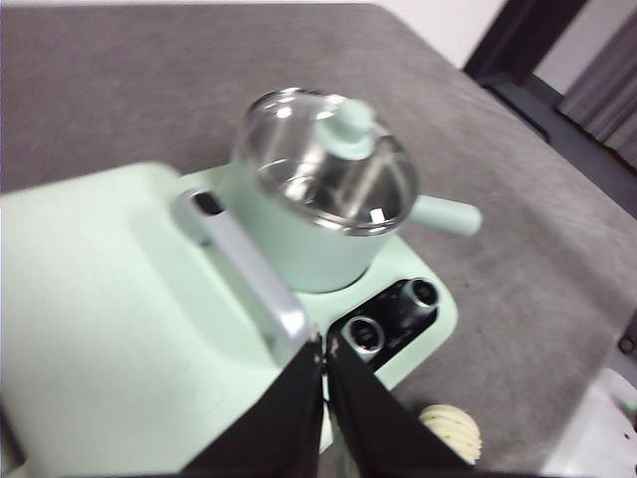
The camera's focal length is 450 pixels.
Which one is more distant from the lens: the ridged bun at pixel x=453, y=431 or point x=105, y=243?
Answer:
ridged bun at pixel x=453, y=431
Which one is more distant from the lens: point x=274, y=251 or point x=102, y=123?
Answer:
point x=102, y=123
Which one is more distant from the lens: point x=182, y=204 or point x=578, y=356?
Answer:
point x=578, y=356
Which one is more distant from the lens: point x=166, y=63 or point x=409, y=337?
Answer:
point x=166, y=63
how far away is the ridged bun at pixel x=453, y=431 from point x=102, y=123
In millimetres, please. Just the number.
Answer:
470
